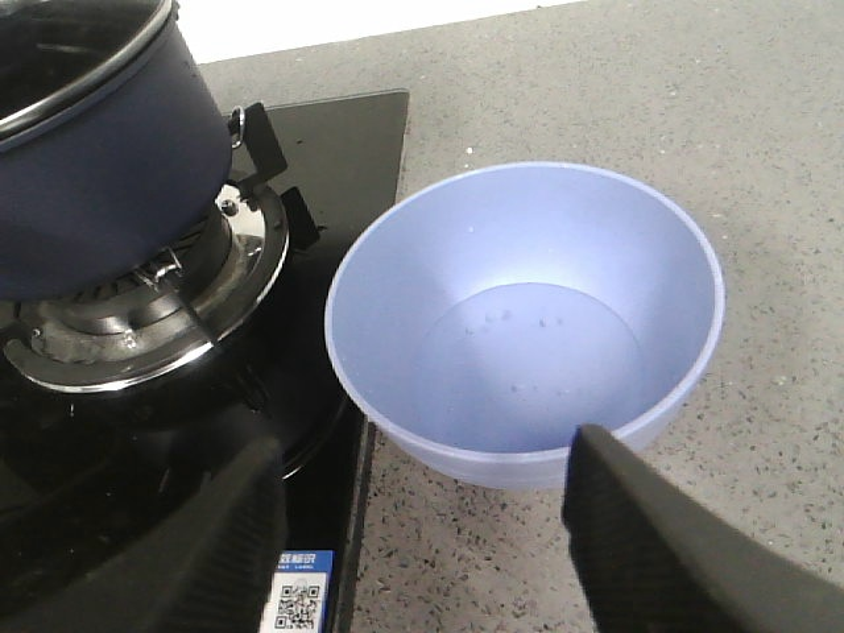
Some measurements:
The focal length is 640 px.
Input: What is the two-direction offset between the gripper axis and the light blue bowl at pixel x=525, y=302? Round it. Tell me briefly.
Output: It's 5cm right and 4cm down.
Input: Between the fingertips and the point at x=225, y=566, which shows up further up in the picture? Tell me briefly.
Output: The fingertips are further up in the picture.
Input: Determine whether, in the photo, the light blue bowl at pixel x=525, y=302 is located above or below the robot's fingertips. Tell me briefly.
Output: The light blue bowl at pixel x=525, y=302 appears above the robot's fingertips in the photo.
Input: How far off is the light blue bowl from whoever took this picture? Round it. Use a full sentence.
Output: The camera is separated from the light blue bowl by 32cm.
